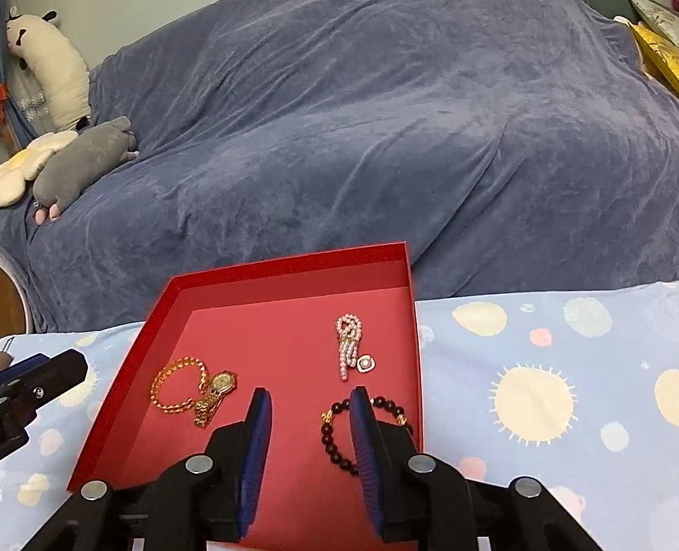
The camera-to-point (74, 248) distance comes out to 81.5 cm.
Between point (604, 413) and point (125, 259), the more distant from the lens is point (125, 259).
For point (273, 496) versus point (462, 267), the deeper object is point (462, 267).
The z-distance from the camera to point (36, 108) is 121.7 cm.
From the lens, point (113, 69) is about 110.6 cm away.
